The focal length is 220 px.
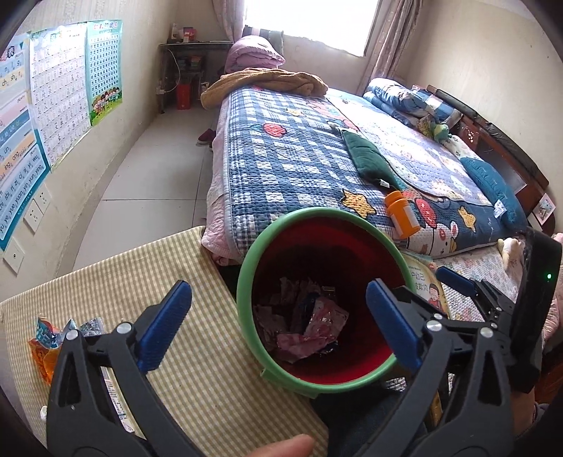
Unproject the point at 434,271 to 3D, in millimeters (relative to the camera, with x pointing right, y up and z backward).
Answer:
(432, -143, -479)

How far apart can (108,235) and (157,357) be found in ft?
3.396

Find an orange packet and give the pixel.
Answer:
(39,356)

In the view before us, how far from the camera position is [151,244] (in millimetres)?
338

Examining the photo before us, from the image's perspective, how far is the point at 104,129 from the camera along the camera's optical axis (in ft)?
2.756

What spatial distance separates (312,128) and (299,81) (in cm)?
57.7

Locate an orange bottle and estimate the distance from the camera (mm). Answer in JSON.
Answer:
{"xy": [401, 218], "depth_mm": 449}

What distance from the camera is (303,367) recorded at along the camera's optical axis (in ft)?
0.898

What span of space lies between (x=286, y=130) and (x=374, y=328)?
0.617m

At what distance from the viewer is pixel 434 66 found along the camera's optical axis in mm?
1629

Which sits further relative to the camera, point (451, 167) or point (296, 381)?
point (451, 167)

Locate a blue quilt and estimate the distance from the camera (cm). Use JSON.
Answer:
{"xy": [289, 165], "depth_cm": 50.6}

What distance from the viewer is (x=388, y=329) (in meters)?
0.083

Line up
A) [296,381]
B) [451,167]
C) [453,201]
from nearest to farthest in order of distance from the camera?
1. [296,381]
2. [453,201]
3. [451,167]

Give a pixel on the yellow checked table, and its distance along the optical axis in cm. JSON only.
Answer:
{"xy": [141, 278], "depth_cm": 29.1}

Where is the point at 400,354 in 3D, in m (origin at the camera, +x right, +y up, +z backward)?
(0.051, -0.056, -0.067)

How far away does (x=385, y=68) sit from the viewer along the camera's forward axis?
6.274 feet

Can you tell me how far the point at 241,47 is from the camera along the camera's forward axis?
1.354m

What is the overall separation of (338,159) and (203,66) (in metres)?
2.063

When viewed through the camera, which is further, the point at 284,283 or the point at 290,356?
the point at 284,283

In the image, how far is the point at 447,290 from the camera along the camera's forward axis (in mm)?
458
